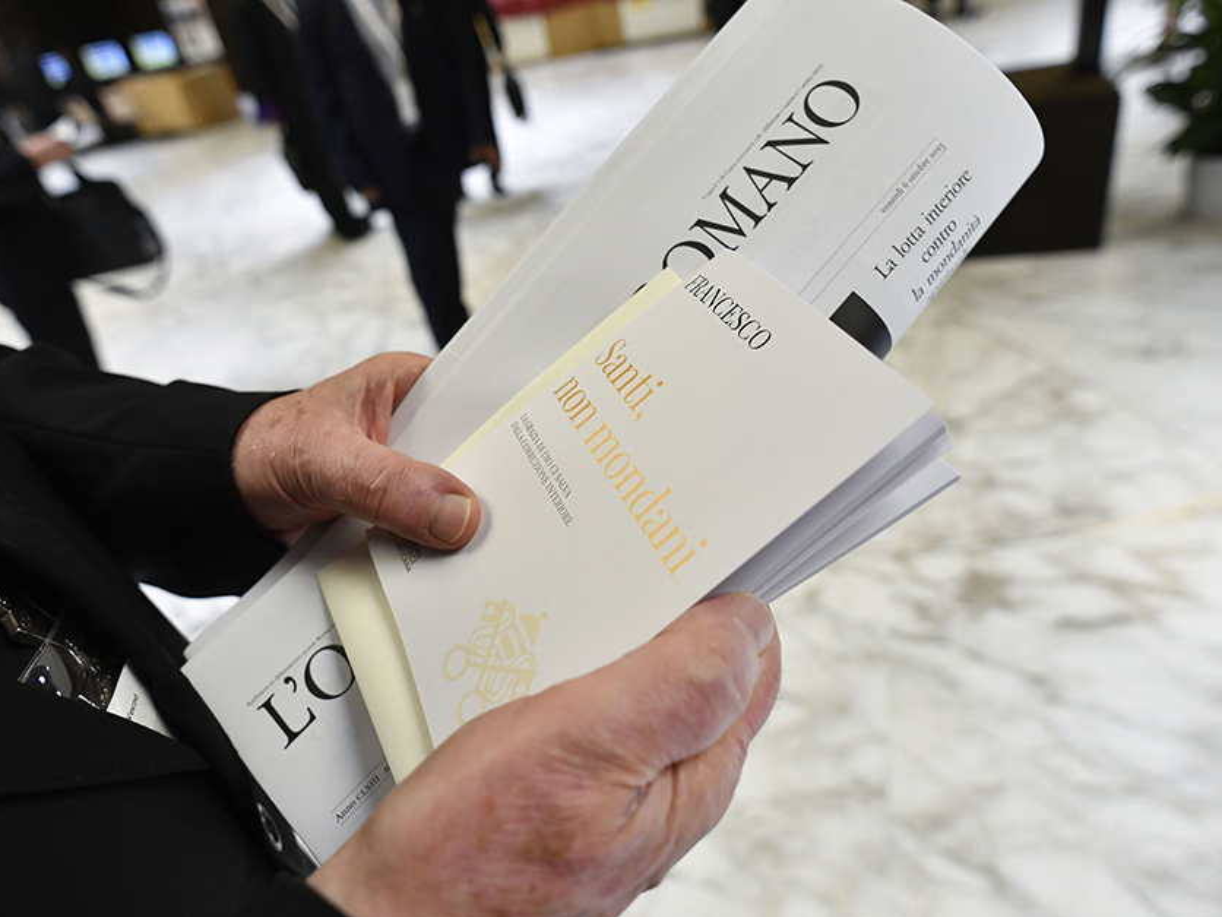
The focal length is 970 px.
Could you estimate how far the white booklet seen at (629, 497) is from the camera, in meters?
Along the camera's viewing axis, the white booklet seen at (629, 497) is 0.288 meters out.
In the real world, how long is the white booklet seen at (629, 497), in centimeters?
Judging from the image, the white booklet seen at (629, 497) is about 18.0 centimeters long.
